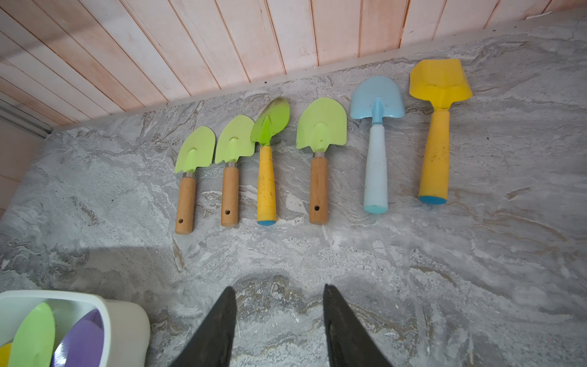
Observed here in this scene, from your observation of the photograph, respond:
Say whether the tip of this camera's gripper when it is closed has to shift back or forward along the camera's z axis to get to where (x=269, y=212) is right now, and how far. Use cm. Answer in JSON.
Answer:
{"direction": "forward", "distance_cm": 16.4}

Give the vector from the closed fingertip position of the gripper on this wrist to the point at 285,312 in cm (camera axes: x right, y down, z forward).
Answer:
(0.4, 8.9, 13.8)

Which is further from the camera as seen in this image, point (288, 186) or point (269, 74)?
point (269, 74)

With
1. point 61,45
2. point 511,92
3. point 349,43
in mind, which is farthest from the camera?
point 61,45

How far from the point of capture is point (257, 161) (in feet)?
1.06

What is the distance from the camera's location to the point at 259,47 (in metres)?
0.37

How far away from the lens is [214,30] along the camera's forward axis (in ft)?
1.13

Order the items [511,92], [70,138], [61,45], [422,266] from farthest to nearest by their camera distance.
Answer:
[70,138]
[61,45]
[511,92]
[422,266]

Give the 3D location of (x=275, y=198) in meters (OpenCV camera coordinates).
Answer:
(-0.009, 0.022, 0.270)

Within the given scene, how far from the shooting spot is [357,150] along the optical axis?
0.929 feet

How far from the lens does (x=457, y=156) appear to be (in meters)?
0.24

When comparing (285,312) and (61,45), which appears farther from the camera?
(61,45)

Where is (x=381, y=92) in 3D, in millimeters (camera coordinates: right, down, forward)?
(139, -114, 283)

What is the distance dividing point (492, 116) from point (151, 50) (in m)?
0.54

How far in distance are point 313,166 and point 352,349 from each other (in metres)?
0.22

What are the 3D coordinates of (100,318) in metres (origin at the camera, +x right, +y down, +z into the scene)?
(-0.238, 0.168, 0.268)

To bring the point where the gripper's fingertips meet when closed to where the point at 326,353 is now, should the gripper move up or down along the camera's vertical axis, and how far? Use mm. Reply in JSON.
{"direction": "down", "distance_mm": 113}

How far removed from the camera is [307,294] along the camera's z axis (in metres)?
0.23

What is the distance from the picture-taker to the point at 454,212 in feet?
0.73

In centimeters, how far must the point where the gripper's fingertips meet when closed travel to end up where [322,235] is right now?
16.7

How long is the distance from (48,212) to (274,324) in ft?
1.71

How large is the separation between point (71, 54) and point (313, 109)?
48.0cm

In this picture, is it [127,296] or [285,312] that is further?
[127,296]

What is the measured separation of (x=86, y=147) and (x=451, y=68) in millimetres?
703

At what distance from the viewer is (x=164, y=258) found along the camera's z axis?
0.30 meters

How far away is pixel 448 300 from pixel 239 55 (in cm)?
44.2

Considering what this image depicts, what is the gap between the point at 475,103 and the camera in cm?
26.0
